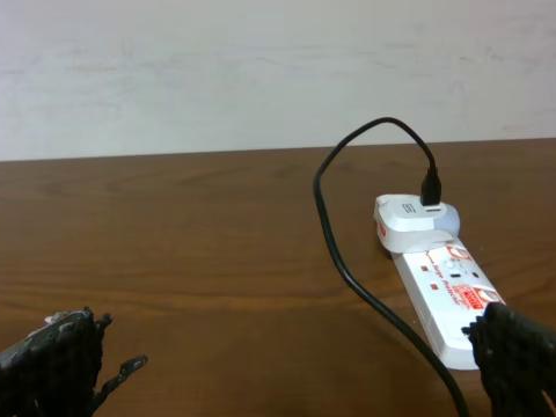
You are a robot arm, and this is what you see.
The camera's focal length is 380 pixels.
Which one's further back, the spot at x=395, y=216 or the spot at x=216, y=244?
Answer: The spot at x=216, y=244.
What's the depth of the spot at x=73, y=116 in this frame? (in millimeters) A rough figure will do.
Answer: 574 mm.
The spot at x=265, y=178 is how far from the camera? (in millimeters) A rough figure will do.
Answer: 519 mm.
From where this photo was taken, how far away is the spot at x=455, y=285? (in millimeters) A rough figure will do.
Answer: 300 mm.
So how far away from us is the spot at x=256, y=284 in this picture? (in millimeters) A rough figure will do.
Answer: 345 mm.
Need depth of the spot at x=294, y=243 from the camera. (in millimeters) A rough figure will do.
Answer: 393 mm.
